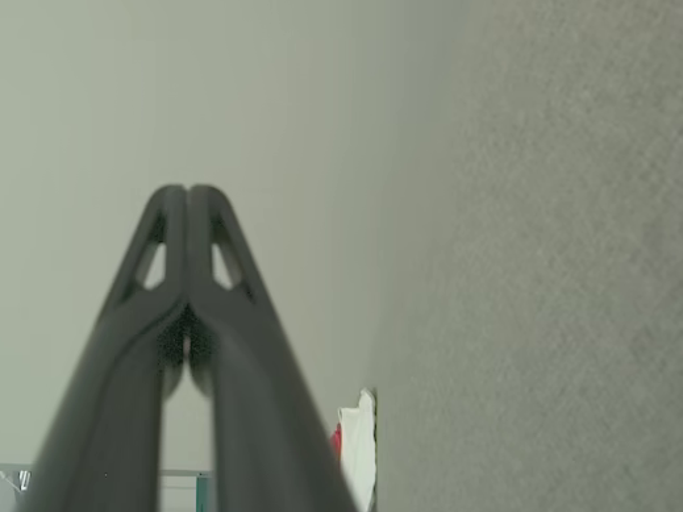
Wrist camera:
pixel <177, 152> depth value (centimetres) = 76.3
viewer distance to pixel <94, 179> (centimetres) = 77.0
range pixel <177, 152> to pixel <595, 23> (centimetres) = 59.5
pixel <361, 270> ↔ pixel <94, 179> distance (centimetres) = 39.1
